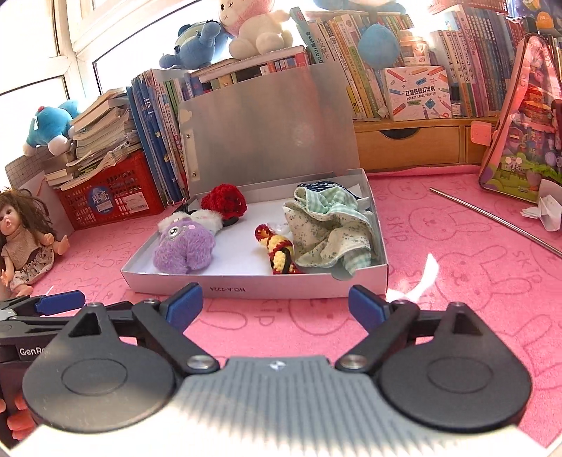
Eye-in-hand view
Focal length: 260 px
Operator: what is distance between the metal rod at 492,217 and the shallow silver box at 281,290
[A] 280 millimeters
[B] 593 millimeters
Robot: [A] 280 millimeters
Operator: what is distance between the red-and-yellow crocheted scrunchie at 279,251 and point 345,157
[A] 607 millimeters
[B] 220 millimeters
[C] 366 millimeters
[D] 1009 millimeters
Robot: [B] 220 millimeters
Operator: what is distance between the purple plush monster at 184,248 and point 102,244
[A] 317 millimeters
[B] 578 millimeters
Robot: [A] 317 millimeters
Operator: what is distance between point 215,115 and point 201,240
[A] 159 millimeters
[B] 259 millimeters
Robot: [B] 259 millimeters
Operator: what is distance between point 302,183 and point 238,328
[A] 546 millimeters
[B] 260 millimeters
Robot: [B] 260 millimeters
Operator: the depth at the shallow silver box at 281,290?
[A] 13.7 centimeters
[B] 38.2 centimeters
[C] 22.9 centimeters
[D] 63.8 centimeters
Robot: [C] 22.9 centimeters
